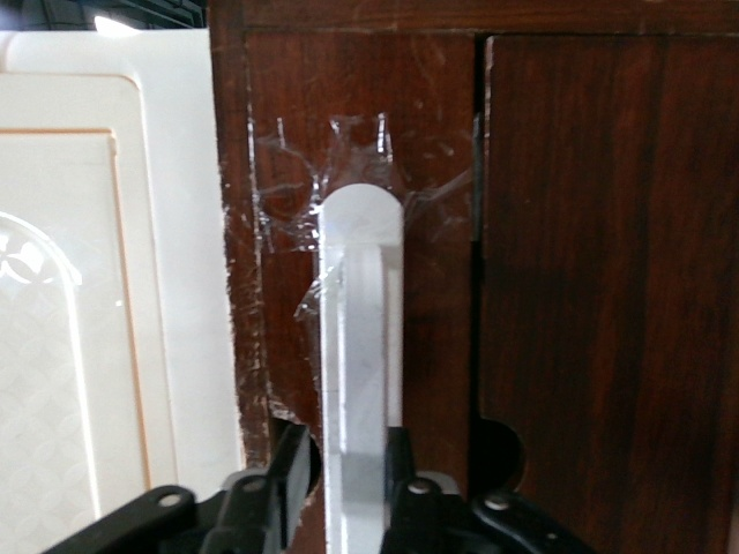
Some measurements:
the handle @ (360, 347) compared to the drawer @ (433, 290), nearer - the handle
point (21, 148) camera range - 16.4cm
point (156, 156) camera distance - 16.5cm
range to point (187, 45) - 15.9cm
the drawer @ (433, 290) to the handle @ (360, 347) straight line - 4.5cm
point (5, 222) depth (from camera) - 16.8cm
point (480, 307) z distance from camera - 17.0cm
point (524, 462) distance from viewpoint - 18.4cm
